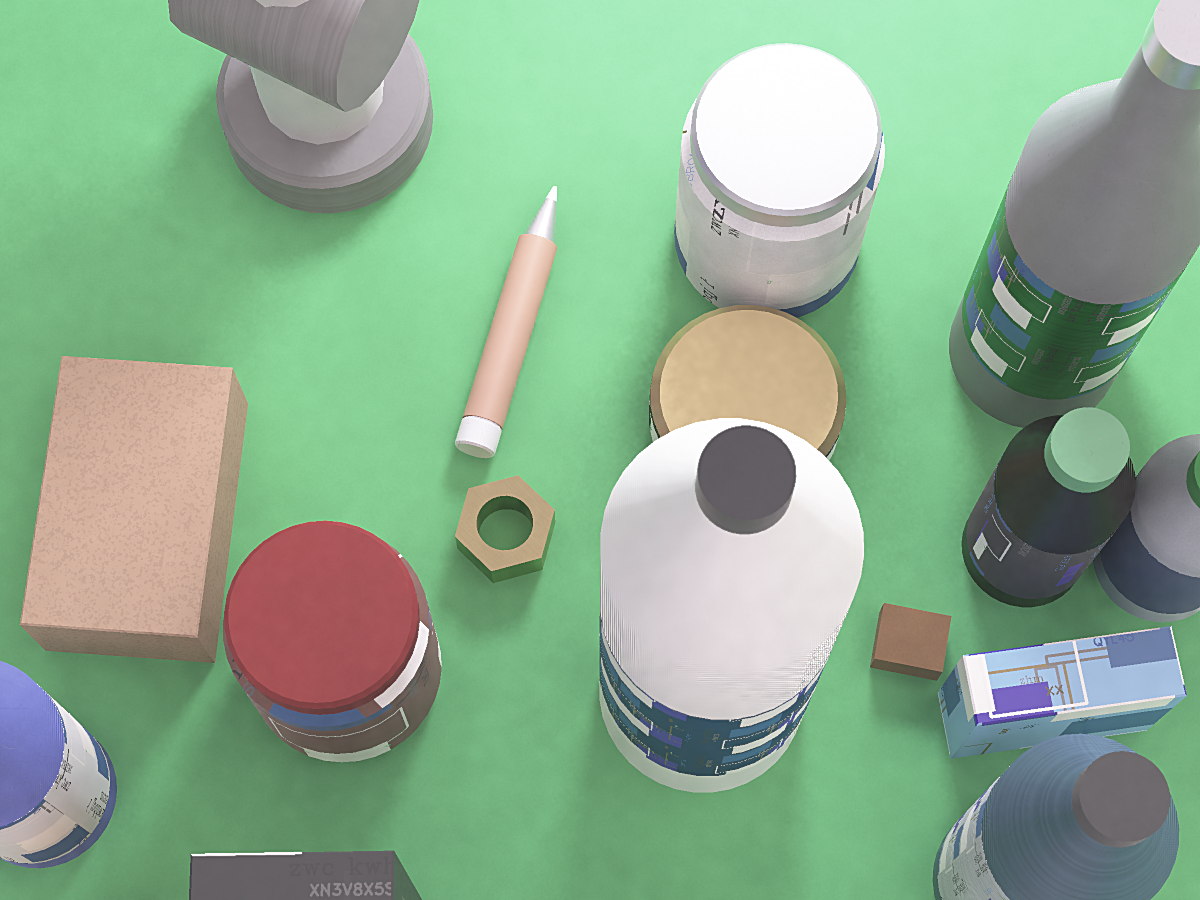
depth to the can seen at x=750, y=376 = 100cm
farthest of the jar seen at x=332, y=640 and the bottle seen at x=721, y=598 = The jar
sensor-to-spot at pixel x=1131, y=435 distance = 103cm
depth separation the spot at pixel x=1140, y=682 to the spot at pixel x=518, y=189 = 15cm
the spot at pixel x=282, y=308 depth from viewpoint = 104cm
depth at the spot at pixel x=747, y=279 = 99cm
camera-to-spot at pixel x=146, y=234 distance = 105cm
